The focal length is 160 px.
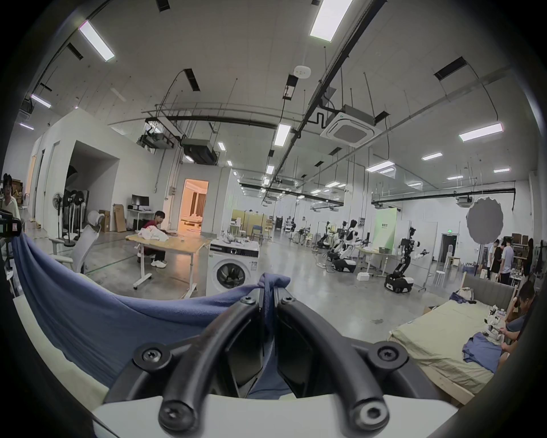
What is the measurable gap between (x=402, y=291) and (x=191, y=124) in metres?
9.082

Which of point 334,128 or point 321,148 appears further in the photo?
point 321,148

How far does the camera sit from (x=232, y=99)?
4.700m

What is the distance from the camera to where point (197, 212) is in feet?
22.101

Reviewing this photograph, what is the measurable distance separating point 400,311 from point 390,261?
8.145ft

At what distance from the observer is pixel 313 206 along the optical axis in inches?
317.95

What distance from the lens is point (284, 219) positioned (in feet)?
26.895

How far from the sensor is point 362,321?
5.778 feet

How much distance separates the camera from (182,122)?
16.791 feet

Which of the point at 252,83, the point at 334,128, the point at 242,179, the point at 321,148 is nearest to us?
the point at 334,128

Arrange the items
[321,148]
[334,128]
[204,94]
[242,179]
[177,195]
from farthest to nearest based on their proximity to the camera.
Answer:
1. [242,179]
2. [321,148]
3. [177,195]
4. [204,94]
5. [334,128]

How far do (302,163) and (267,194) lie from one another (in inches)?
102.57

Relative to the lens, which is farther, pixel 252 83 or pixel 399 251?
pixel 252 83

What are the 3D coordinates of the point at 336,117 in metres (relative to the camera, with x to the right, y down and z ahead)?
(1.191, -1.932, 2.538)

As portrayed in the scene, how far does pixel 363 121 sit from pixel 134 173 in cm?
697.2

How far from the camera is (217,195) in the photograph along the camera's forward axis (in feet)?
21.324

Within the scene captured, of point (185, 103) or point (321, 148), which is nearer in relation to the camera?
point (185, 103)

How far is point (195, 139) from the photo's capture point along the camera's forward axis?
16.001ft

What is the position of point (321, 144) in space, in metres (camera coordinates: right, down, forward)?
(2.302, -3.594, 6.993)

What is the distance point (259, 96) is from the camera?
4.499m

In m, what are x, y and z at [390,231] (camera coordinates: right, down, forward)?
(3.560, 0.380, 4.103)

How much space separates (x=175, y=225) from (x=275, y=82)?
22.083 feet

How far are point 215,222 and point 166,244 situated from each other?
4.966m
